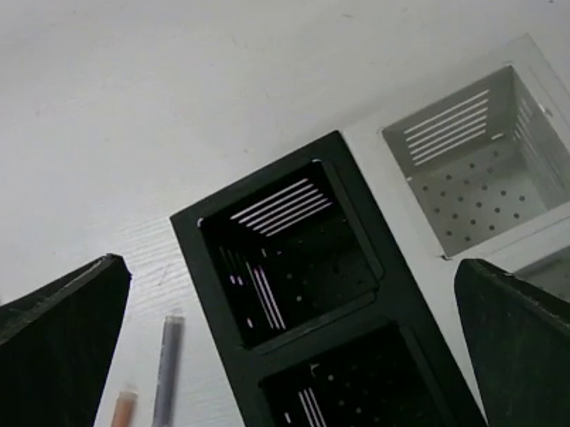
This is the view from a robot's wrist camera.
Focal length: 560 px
<question>Is the white slotted box near (449, 130) nearer the camera than the grey pen near (166, 392), or is it the reverse?</question>
<answer>white slotted box</answer>
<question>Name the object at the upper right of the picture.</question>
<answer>white slotted plastic basket</answer>
<question>What's the distance from my viewpoint to the black two-compartment organiser near (328, 332), in cm? Number only.</question>
<answer>27.6</answer>
<question>If I'm looking through this camera, how far away is the spot at (89, 166), in cm? Number only.</question>
<answer>49.2</answer>
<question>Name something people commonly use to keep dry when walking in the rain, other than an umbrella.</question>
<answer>a raincoat</answer>
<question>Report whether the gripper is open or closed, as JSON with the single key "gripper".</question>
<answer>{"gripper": "open"}</answer>
<question>depth of the spot at (323, 335) relative to the spot at (550, 406), how much more
I need it in cm. Number only.</question>
<answer>18.2</answer>
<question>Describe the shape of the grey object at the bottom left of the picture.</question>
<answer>long, thin stick</answer>
